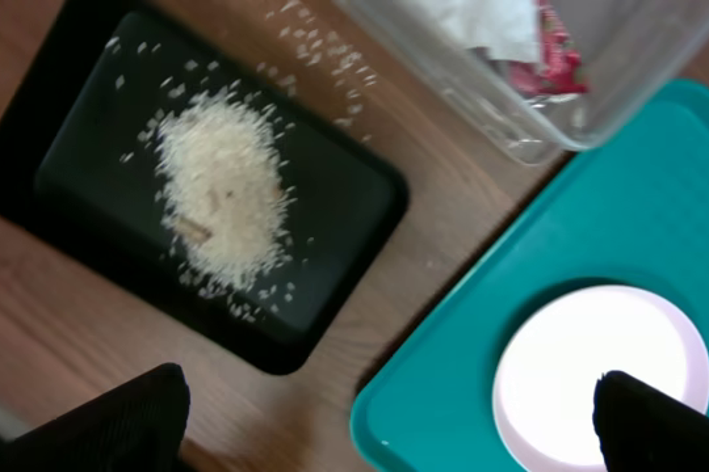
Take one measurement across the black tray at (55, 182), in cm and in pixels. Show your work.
Real size ≈ 29.5 cm
Edge pixels: (25, 81), (358, 279)
Size in the image = √((358 - 25)² + (279 - 81)²) = 387 px
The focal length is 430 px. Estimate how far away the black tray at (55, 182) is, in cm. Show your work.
Distance from the camera = focal length · real size / size in the image = 430 · 29.5 / 387 = 32.8 cm
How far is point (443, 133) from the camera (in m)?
0.343
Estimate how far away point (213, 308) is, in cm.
35.6
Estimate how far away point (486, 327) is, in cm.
36.6
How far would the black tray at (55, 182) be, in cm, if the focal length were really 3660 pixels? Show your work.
Distance from the camera = focal length · real size / size in the image = 3660 · 29.5 / 387 = 279.0 cm
